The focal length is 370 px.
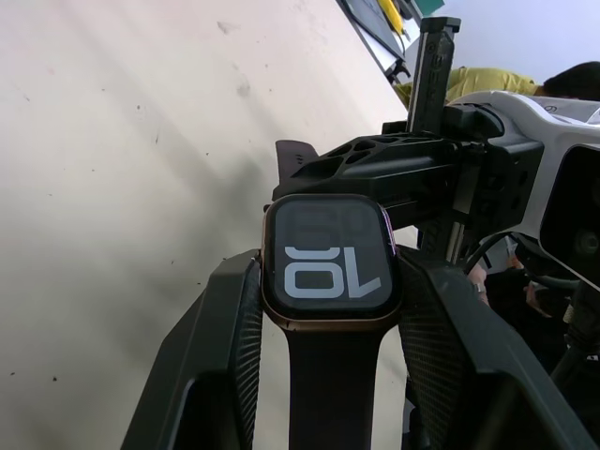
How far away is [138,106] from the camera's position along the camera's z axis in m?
0.165

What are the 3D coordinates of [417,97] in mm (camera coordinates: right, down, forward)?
(47, -51, 146)

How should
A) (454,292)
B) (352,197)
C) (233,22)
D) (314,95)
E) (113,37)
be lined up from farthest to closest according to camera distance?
(314,95), (233,22), (113,37), (352,197), (454,292)

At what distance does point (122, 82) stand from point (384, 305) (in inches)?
5.95

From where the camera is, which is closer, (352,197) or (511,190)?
(352,197)

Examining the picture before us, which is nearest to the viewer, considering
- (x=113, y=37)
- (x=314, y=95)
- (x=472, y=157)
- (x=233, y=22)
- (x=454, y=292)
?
(x=454, y=292)

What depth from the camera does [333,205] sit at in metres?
0.102

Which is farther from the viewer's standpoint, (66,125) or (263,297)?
(66,125)

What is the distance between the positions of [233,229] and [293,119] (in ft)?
0.420

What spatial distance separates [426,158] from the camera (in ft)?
0.417

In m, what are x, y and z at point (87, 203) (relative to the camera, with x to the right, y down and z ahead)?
(-0.074, -0.008, 0.129)

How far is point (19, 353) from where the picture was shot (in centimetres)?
9.7

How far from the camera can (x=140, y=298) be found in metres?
0.129

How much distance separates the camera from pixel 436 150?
0.423 ft

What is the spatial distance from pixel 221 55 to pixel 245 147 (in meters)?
0.071

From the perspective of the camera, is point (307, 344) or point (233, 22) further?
point (233, 22)

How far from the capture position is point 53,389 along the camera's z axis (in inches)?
3.91

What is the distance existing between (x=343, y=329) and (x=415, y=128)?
0.097m

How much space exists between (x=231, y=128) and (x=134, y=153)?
7.0 centimetres

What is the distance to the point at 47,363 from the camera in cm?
10.1

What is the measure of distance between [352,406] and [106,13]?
0.199 meters

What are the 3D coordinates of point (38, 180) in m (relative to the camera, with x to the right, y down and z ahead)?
(-0.085, -0.015, 0.119)

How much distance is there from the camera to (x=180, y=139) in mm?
177
